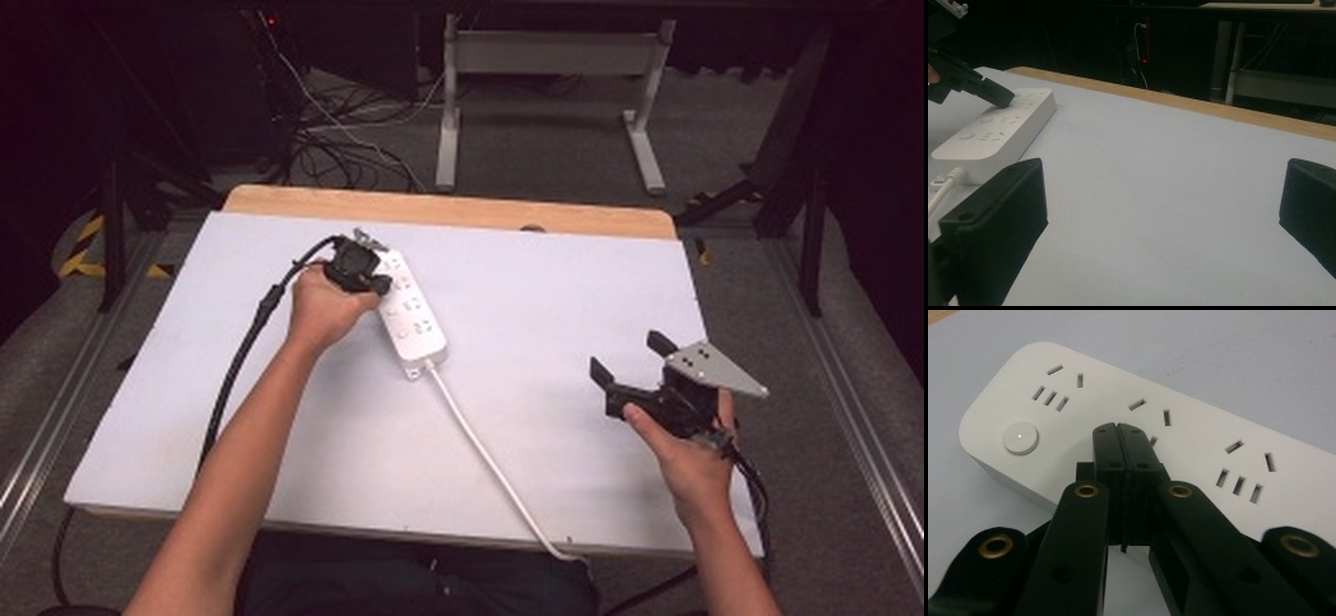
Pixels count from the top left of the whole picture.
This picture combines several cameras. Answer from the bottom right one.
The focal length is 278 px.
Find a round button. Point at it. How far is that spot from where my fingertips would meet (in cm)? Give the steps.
Where the fingertips would meet: pixel (1121, 468), depth: about 11.2 cm
Round button: pixel (1021, 437), depth: about 11.9 cm
Ahead = object depth - fingertip depth = 11.9 - 11.2 = 0.7 cm
Right of the fingertips: about -4.2 cm
Down from the fingertips: about -1.3 cm
Straight-line distance = sqrt(ahead^2 + right^2 + down^2) = sqrt(0.7^2 + (-4.2)^2 + (-1.3)^2) = 4.5 cm
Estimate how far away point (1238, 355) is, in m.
0.168
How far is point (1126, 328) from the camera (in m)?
0.183
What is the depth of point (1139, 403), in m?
0.124
